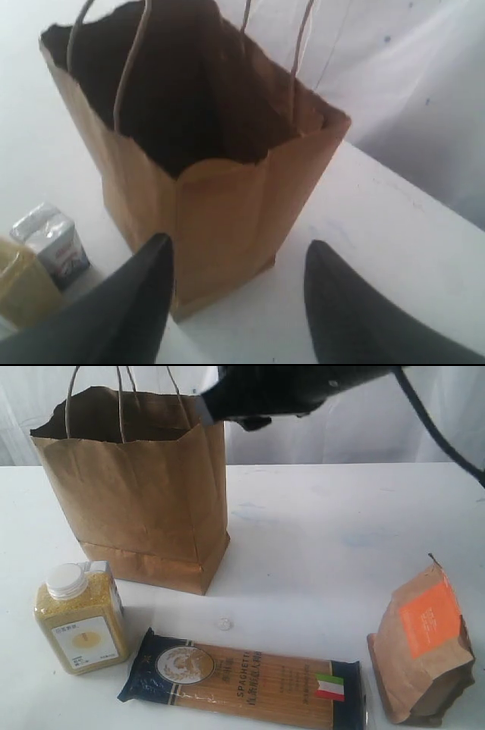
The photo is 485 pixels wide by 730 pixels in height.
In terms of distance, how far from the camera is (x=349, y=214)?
1.756 feet

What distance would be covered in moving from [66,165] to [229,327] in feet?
1.030

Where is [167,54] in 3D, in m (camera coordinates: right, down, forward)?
(-0.080, -0.118, 0.404)

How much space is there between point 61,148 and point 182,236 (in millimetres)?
359

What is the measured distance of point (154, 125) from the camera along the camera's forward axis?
45.5 cm

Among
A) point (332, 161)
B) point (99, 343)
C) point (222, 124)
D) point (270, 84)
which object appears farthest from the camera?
point (332, 161)

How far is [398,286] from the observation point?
47.5 cm

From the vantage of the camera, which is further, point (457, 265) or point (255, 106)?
point (457, 265)

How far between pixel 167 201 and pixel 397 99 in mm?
529

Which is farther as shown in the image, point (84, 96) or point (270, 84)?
point (270, 84)

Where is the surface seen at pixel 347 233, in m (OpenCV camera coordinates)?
(0.145, 0.094, 0.514)

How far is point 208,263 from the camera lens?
33.1 cm

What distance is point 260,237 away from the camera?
355 millimetres

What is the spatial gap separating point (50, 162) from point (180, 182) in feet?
1.244

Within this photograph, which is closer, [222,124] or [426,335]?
[426,335]

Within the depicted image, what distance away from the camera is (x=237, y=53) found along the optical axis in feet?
1.221

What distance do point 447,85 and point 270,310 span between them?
0.432 metres

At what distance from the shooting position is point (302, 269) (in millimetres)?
472

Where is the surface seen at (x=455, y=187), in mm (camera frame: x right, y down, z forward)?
(377, 39, 667)

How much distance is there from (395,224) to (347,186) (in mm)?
85

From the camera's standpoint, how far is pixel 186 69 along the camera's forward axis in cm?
42.6

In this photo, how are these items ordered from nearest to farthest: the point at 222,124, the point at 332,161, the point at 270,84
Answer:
the point at 270,84 → the point at 222,124 → the point at 332,161

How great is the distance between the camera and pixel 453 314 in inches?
18.14
